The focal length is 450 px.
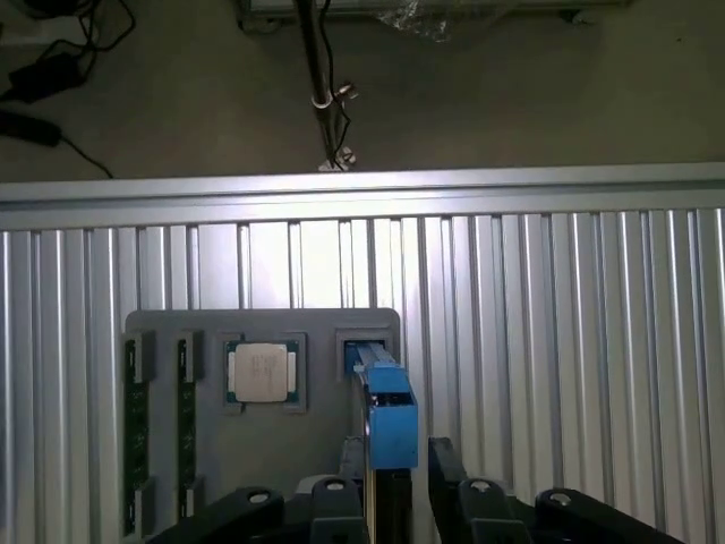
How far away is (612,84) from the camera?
1.215 meters

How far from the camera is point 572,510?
0.090 meters

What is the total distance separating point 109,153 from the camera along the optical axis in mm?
1160

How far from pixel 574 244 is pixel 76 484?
425 mm

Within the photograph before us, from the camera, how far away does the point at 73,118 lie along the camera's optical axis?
1162mm

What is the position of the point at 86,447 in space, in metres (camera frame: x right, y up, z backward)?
(-0.207, -0.128, -0.332)

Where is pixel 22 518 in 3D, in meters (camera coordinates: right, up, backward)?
(-0.253, -0.180, -0.329)

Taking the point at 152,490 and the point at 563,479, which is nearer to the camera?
the point at 152,490

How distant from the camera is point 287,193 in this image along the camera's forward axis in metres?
0.347

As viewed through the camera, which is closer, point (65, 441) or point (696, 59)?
point (65, 441)

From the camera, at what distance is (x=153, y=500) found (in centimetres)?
31.9

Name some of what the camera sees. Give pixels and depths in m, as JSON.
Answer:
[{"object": "small square silver chip", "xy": [263, 372], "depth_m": 0.317}, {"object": "disk", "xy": [391, 418], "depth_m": 0.182}, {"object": "grey holder", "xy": [160, 323], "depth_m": 0.328}]

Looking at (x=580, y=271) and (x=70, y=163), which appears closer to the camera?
(x=580, y=271)

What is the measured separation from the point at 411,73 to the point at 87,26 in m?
0.852

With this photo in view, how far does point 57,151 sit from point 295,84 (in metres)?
0.649

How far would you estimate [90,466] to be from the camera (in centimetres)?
33.2

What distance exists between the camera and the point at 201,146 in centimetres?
116.7

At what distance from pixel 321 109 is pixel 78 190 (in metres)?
0.287
